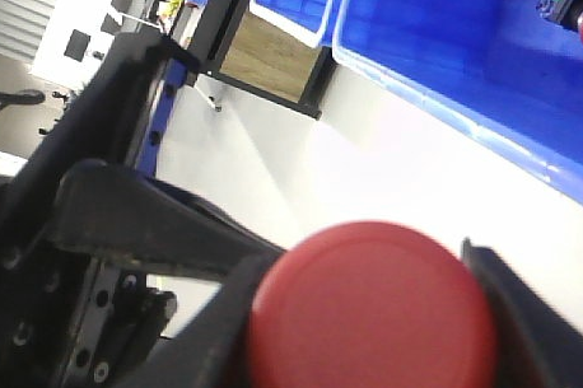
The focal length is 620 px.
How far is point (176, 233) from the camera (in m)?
0.155
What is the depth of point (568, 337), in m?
0.083
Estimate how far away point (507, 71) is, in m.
0.568
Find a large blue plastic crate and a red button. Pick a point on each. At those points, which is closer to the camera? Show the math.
Large blue plastic crate: at (463, 46), depth ≈ 60.4 cm
Red button: at (373, 332), depth ≈ 8.9 cm
Compare the depths: 8.9 < 60.4
Answer: red button
